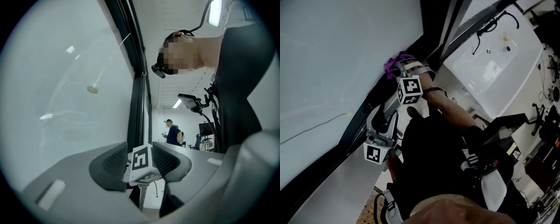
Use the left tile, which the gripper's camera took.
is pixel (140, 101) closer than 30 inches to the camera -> yes
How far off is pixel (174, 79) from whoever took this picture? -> Pixel (174, 79) sits about 1980 millimeters away.
